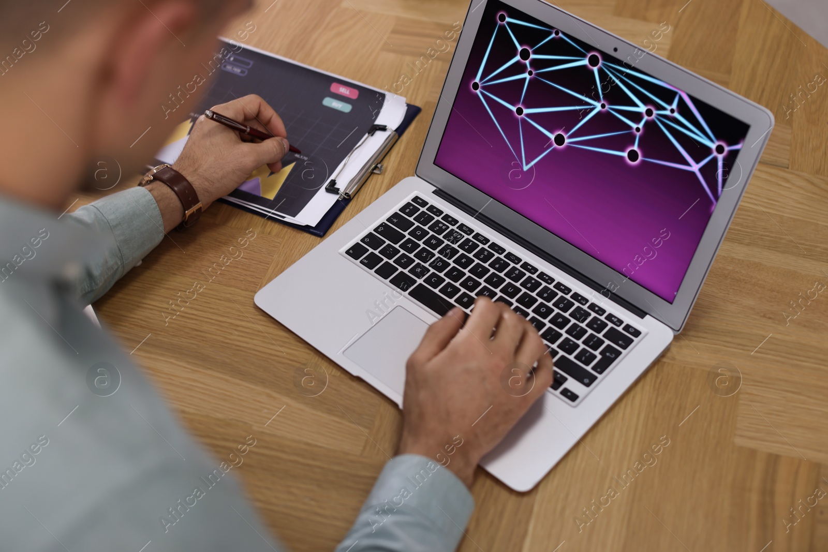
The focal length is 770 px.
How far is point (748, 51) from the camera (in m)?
0.970
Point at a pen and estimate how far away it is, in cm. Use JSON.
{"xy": [241, 128], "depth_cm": 84.3}
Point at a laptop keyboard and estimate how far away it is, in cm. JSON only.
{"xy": [499, 276], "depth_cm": 74.4}
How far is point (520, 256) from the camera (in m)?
0.757
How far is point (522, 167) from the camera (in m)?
0.751
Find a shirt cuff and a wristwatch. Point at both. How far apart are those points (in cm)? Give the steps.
Shirt cuff: at (425, 493), depth ≈ 62.5 cm
Wristwatch: at (179, 191), depth ≈ 79.8 cm
Difference in the image plane ≈ 36.6 cm
Depth difference = 79.8 − 62.5 = 17.3 cm
Distance = √(difference in the image plane² + depth difference²) = √(36.6² + 17.3²) = 40.5 cm
